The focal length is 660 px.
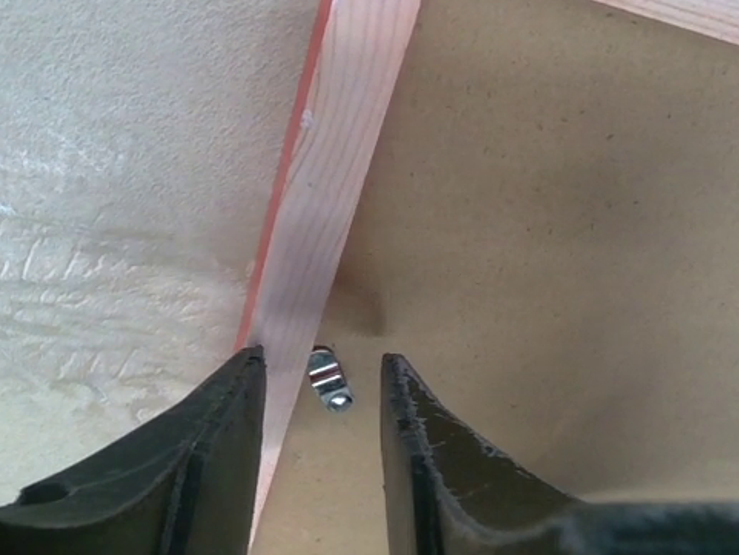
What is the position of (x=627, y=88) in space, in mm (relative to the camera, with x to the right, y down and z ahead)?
(53, -39, 135)

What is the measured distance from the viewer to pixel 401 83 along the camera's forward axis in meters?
0.13

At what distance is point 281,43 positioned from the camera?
131 mm

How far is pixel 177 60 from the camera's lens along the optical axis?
0.426ft

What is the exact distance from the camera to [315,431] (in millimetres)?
178

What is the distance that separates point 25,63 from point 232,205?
50 mm

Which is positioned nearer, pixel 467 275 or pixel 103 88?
pixel 103 88

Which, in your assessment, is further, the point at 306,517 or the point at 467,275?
the point at 306,517

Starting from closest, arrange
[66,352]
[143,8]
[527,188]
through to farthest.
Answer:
[143,8], [527,188], [66,352]

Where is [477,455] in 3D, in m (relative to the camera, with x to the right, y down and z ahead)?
(0.014, 0.023, 0.088)

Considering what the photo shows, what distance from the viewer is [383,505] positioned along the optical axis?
198 millimetres

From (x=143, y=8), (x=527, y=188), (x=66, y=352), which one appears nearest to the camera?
(x=143, y=8)

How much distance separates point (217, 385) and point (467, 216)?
67 mm

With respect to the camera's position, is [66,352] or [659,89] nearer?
[659,89]

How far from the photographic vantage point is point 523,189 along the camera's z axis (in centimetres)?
14.6

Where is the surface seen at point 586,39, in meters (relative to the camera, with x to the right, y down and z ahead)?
(0.043, -0.047, 0.129)

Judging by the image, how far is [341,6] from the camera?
0.384 feet

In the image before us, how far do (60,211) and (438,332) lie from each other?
0.09m

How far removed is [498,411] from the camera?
183 mm

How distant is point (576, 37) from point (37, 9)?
0.10 meters

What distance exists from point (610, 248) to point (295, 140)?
0.08 meters

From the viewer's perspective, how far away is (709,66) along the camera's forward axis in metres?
0.14

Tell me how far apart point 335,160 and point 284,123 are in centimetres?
1.6
